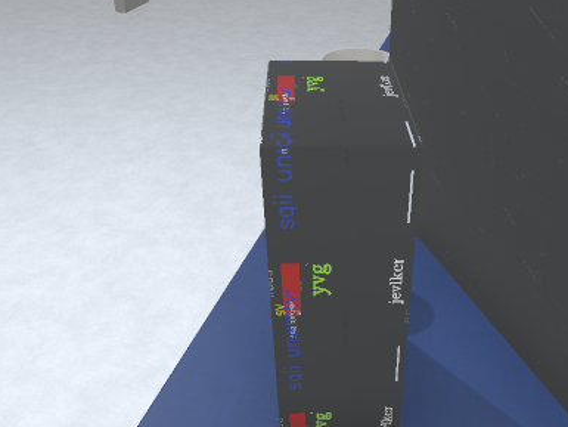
Operator: For this image, is the point at (x=47, y=303) less than 300 cm away from the camera? Answer yes or no.
Robot: Yes.
Operator: I'd like the distance from the camera to the box at (x=338, y=244). Answer in cm.
Robot: 25.6 cm.
Operator: Range to the point at (x=344, y=417)? Answer in cm.
Robot: 31.5 cm.
Operator: So how far away from us is the point at (x=447, y=246) in this picture? Answer in cm.
Robot: 42.9 cm.
Operator: Which is farther away in this picture, the point at (x=260, y=287) or the point at (x=325, y=281)?
Robot: The point at (x=260, y=287).
Operator: What's the distance to the point at (x=478, y=315) from the camera position? Answer in cm.
Robot: 39.7 cm.
Operator: What is the distance between the point at (x=478, y=315) and the box at (x=338, y=244), measured point to point? Answer in cm.
Robot: 18.5 cm.
